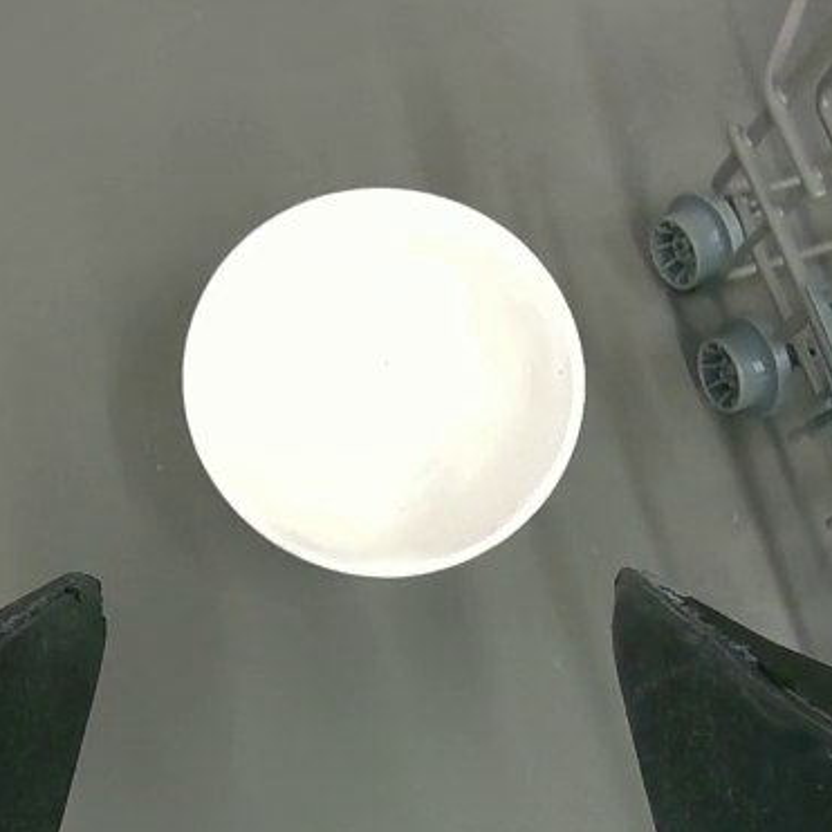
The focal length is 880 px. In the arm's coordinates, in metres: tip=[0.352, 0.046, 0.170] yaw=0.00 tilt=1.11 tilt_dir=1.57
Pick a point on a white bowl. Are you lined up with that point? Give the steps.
White bowl: at (384, 368)
Where the gripper would land, going straight down: (356, 645)
Gap right in the picture ≈ 0.010 m
Gap up in the picture ≈ 0.093 m
Picture right, in the arm's axes = (cos(yaw), sin(yaw)) = (cos(0.00), sin(0.00)) = (1.000, 0.000)
Picture up, in the arm's axes = (-sin(yaw), cos(yaw)) = (0.000, 1.000)
Move = gap right · picture right + gap up · picture up = 0.010 · (1.000, 0.000) + 0.093 · (0.000, 1.000) = (0.010, 0.093) m
Goal = tip + move = (0.352, 0.046) + (0.010, 0.093) = (0.362, 0.139) m
Distance to move = √(0.010² + 0.093²) = 0.094 m
Lined up (within 0.02 m)? 0.094 ≥ 0.02, so no
